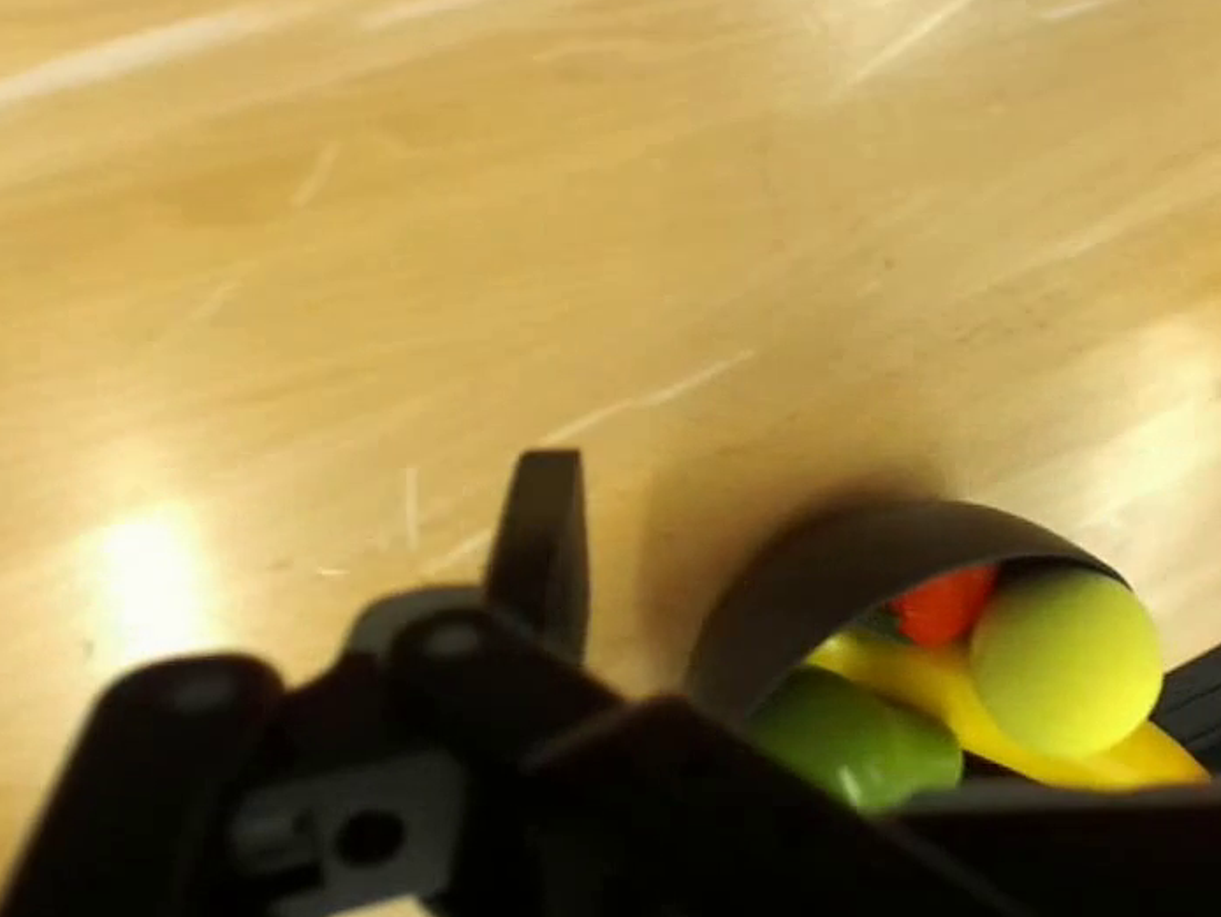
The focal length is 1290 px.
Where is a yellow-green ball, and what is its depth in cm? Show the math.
Position in the image: (1068, 671)
Edges: (1047, 569), (1084, 755)
Apparent size = sqrt((1084 - 1047)**2 + (755 - 569)**2) = 190 px
Actual size ~ 6.3 cm
Depth = focal length * actual size / apparent size = 1290 * 6.3 / 190 = 42.8 cm
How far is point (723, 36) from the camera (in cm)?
32.2
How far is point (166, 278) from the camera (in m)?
0.29
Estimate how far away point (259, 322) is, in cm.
30.9
